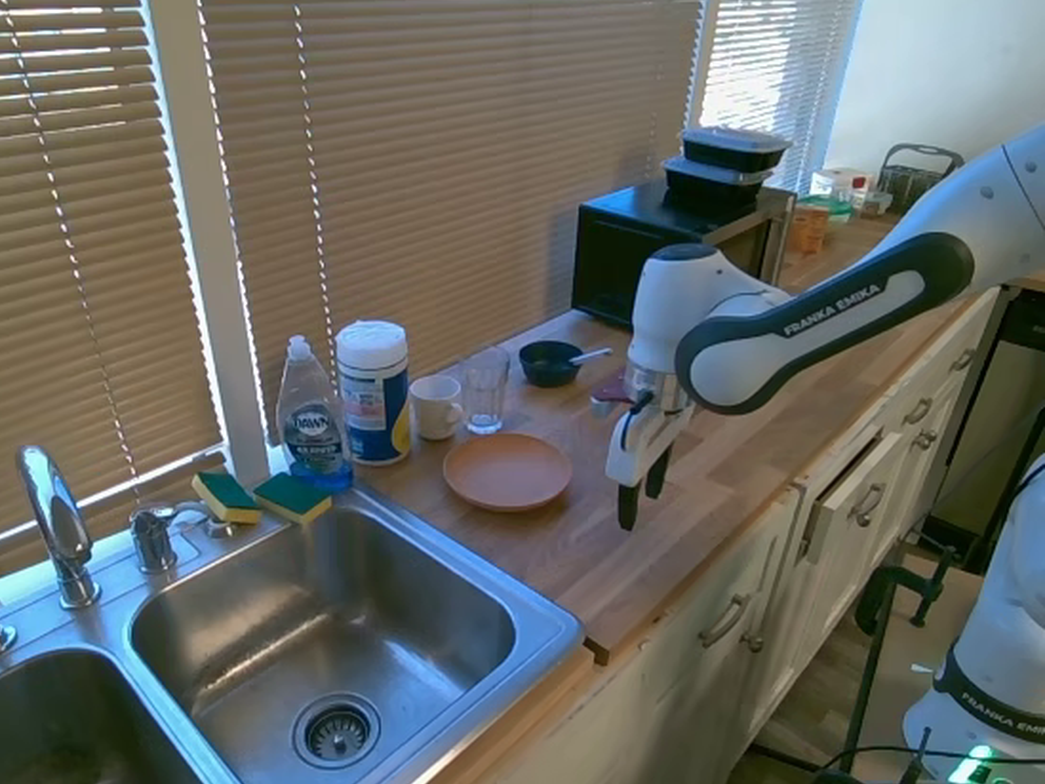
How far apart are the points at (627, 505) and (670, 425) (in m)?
0.112
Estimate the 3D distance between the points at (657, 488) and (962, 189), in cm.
49.7
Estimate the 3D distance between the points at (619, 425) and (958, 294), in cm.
33.8
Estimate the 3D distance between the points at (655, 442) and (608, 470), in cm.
7.2
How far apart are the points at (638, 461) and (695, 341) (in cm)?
17.7
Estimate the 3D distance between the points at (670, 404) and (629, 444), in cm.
7.1
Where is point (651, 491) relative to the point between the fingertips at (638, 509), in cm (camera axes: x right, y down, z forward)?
2.5, -2.0, 2.6
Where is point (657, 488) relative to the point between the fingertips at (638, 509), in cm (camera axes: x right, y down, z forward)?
3.0, -2.6, 1.8
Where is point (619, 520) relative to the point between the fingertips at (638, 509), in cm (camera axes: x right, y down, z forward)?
-3.3, 1.0, -3.5
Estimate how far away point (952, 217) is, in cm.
63.7
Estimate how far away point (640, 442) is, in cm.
85.5
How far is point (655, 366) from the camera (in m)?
0.859
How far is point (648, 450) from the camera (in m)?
0.889
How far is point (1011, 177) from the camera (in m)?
0.614
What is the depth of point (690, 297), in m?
0.813
